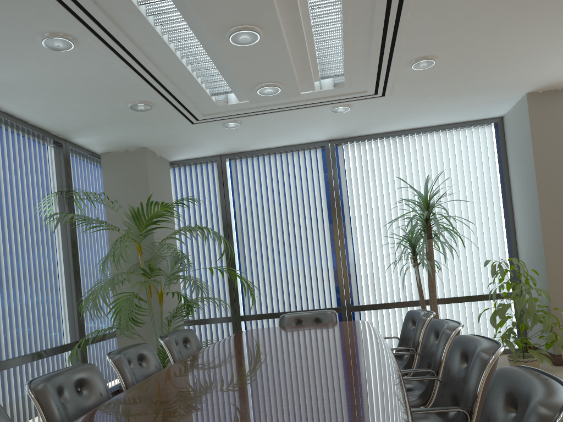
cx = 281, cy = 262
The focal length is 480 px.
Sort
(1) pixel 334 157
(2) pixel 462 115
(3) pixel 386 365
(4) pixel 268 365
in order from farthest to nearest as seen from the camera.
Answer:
(1) pixel 334 157 > (2) pixel 462 115 > (4) pixel 268 365 > (3) pixel 386 365

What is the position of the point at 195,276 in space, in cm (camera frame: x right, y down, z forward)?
(-123, 19, 696)

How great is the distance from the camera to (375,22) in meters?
3.48

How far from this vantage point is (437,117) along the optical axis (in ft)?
19.7

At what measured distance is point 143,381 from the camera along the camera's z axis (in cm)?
283

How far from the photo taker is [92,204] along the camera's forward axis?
20.1 ft

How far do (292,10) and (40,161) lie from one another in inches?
136

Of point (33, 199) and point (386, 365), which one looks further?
point (33, 199)

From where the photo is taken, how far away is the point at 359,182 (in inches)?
261

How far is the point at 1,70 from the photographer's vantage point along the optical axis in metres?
3.68

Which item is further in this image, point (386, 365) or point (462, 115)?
point (462, 115)

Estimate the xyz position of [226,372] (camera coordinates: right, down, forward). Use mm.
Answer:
(-322, 643, 2826)

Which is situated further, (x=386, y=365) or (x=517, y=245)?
(x=517, y=245)

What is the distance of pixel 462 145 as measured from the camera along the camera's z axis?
643 cm

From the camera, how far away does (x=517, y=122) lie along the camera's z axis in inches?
227

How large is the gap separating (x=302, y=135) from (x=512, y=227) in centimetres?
294

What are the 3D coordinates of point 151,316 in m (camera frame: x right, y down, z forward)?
(-1.35, 0.56, 5.02)

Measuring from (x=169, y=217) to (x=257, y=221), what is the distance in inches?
47.3

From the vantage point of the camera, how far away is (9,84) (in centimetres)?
393

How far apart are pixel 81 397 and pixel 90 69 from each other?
99.3 inches

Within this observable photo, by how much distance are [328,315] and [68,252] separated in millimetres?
2949

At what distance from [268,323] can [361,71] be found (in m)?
3.66

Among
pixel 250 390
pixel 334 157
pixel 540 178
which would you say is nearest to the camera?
pixel 250 390
